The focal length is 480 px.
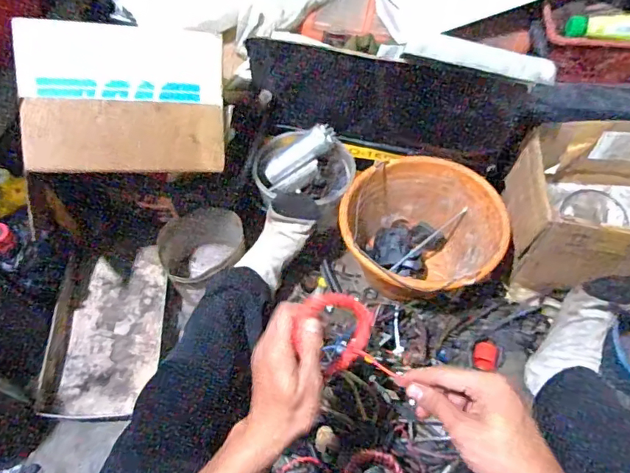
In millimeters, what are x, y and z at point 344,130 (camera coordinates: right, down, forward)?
(47, -188, 868)

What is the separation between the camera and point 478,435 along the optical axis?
38.6 centimetres

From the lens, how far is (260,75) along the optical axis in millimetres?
793

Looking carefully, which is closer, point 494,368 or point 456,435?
point 456,435

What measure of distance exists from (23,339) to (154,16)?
1.955ft

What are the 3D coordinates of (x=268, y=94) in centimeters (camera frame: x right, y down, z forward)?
(-8.3, -24.0, 81.4)

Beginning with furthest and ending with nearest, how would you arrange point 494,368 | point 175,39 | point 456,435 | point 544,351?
point 494,368 → point 544,351 → point 175,39 → point 456,435

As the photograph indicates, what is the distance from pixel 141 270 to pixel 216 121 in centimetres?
36.7

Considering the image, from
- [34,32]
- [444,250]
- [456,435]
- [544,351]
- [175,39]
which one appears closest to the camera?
[456,435]

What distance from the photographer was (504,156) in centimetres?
84.8

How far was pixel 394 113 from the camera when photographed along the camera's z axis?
853mm

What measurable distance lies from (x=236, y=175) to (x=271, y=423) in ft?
1.69

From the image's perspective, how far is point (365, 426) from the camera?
693 millimetres

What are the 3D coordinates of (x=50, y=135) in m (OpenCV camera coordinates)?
(-0.348, -0.133, 0.593)

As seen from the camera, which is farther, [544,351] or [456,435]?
[544,351]

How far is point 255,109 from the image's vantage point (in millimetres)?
821

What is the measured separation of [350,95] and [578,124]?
0.37 meters

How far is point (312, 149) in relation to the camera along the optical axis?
0.83 m

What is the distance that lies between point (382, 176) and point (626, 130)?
1.299 ft

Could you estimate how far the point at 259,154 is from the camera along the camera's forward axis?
0.84 m

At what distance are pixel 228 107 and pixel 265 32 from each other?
0.826 feet

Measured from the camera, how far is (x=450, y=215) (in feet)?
2.96
